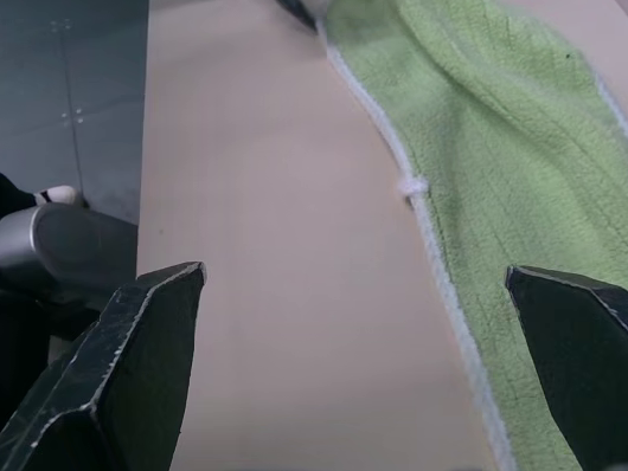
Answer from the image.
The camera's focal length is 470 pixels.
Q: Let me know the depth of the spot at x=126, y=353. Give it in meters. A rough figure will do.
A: 0.06 m
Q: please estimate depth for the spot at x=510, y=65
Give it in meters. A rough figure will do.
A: 0.33 m
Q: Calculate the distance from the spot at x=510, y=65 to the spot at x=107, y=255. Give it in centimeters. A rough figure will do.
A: 38 cm
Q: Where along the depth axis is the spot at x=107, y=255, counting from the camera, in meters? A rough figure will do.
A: 0.44 m
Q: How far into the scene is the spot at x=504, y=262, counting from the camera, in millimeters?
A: 256 mm
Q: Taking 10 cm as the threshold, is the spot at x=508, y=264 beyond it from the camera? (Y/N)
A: Y
